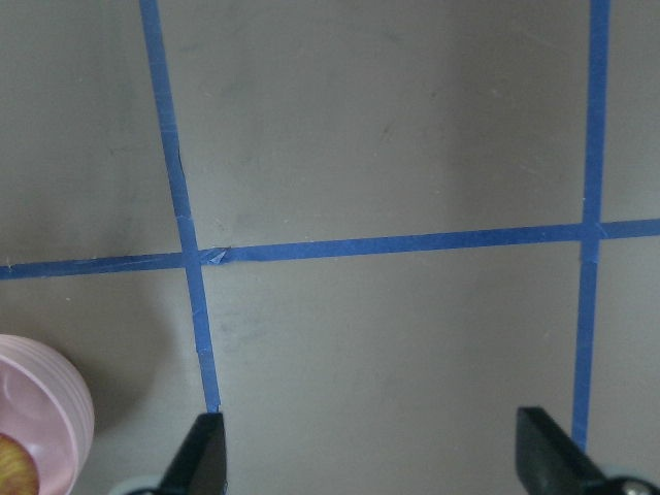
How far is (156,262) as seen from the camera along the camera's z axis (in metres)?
0.290

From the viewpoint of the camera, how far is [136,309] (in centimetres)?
29.9

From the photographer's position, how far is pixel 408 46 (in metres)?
0.252

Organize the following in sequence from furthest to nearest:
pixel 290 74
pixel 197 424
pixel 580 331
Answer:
pixel 580 331, pixel 290 74, pixel 197 424

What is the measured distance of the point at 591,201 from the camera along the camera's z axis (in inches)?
10.44

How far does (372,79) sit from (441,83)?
0.037 metres

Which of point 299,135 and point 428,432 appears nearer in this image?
point 299,135

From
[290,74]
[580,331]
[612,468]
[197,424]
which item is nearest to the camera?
[197,424]

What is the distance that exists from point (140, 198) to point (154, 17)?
9.9 cm

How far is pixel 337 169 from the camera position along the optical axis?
0.884 ft

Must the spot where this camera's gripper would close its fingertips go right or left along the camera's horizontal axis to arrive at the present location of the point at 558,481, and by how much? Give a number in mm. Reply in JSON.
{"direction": "right", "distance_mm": 44}

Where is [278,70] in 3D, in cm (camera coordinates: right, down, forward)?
(-2.8, -9.7, 25.9)

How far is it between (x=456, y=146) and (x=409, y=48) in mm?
57

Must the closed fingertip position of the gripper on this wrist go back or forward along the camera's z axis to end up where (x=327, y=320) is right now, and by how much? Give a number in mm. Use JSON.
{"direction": "forward", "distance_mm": 131}

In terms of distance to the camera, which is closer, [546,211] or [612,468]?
[546,211]

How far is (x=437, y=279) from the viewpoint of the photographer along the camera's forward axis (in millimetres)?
281

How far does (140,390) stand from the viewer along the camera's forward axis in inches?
12.31

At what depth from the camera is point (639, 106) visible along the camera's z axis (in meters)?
0.252

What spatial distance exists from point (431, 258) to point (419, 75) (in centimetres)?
10.1

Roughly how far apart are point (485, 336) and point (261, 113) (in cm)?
18.4

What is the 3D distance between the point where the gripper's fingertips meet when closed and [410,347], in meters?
0.137

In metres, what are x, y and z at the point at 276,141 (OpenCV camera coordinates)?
(-0.030, -0.060, 0.268)

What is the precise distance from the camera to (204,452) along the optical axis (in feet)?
0.402

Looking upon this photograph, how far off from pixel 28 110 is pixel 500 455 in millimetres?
354

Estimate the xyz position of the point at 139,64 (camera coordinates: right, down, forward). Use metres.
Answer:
(-0.105, -0.102, 0.262)

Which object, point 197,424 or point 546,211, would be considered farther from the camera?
point 546,211

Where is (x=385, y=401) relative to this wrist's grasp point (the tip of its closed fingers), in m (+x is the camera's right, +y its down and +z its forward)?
(0.022, 0.038, 0.141)
